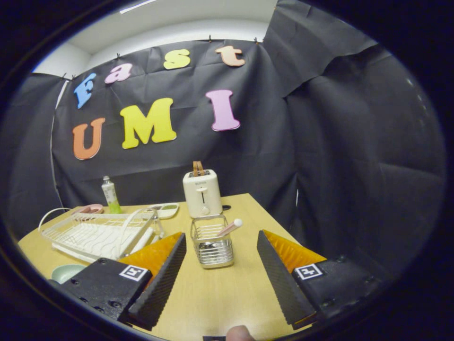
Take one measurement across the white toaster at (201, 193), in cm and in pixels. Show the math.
True size ≈ 11.9 cm
Edge pixels: (185, 196), (219, 190)
Size in the image = √((219 − 185)² + (196 − 190)²) = 35 px
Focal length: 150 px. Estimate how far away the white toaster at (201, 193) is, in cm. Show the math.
Depth = focal length × true size ÷ size in the image = 150 × 11.9 ÷ 35 = 51.0 cm
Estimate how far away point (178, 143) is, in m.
0.813
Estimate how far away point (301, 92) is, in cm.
66.2
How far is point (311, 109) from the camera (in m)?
0.635
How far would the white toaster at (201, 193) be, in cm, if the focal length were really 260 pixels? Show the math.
Depth = focal length × true size ÷ size in the image = 260 × 11.9 ÷ 35 = 88.4 cm
